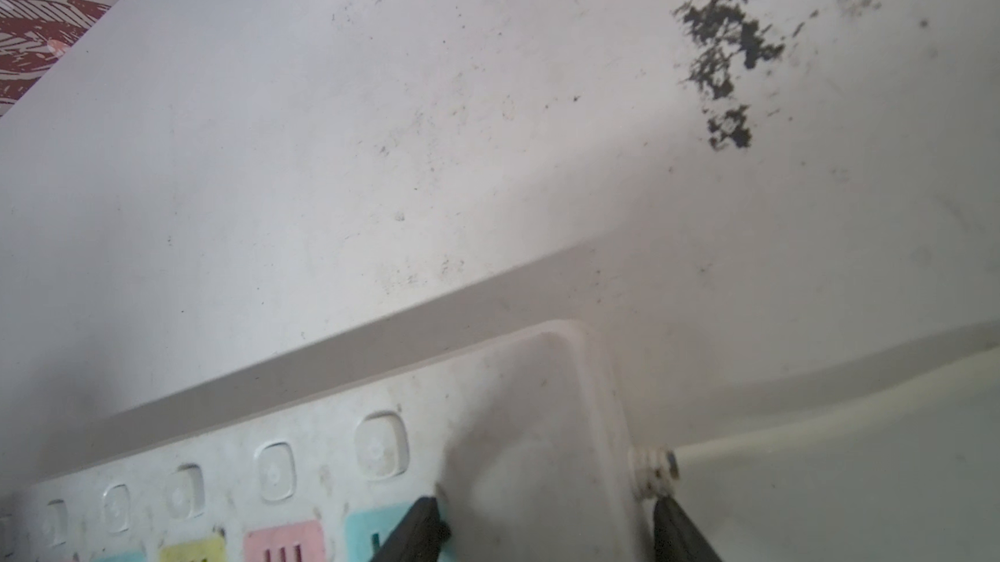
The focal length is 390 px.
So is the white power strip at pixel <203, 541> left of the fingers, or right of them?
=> left
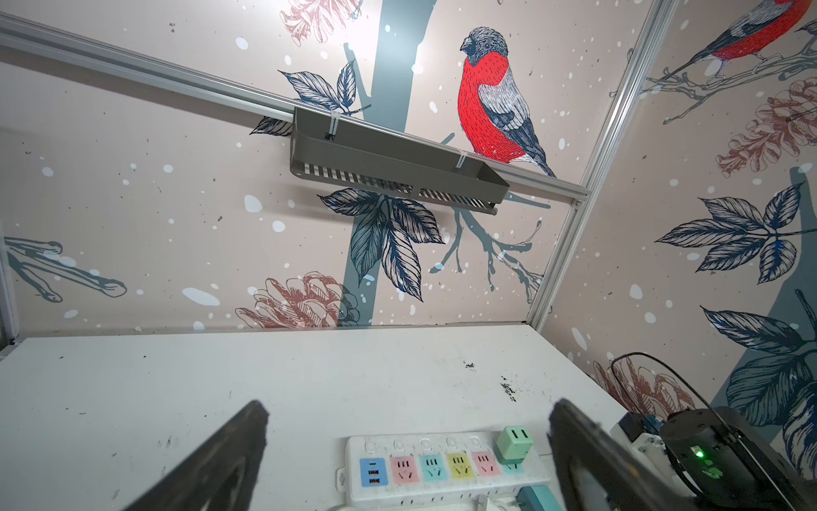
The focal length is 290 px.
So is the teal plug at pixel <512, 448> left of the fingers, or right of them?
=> right
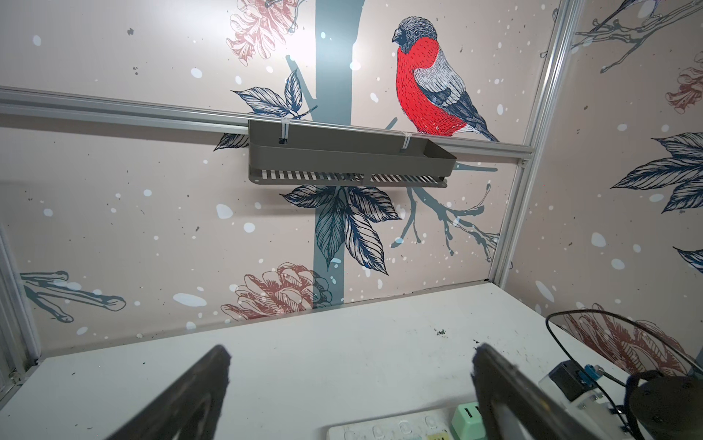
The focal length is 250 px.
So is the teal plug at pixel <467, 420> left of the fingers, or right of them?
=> right
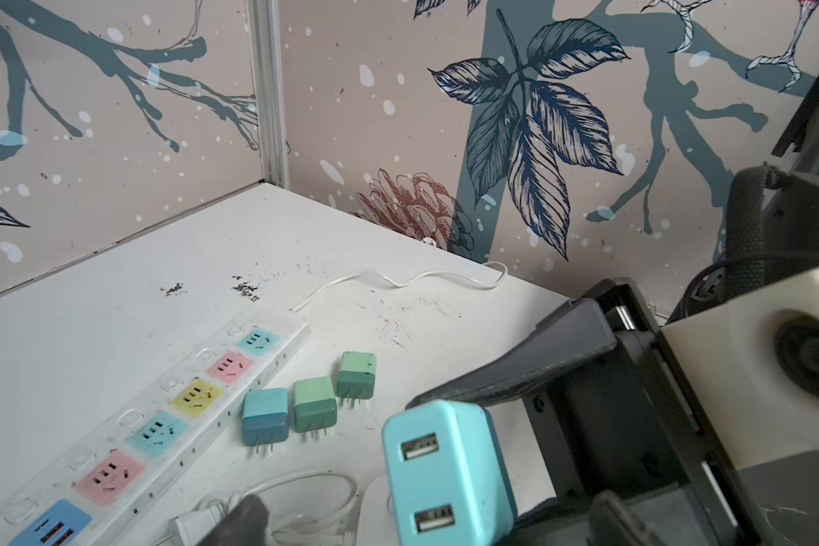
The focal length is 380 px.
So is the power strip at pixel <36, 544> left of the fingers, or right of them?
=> left
